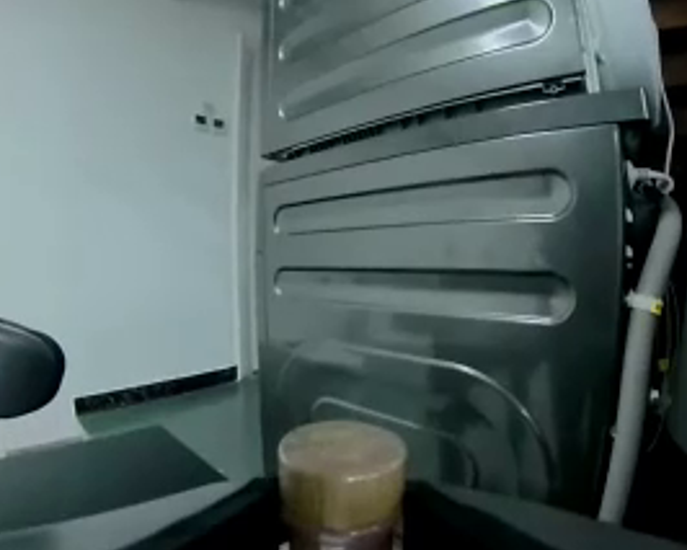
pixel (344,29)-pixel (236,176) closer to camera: pixel (344,29)
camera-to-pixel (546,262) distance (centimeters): 33.1
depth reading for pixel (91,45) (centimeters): 157.8
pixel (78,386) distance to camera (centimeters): 161.1
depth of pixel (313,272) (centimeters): 52.9
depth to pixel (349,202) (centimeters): 48.2
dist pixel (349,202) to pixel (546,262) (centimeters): 24.4
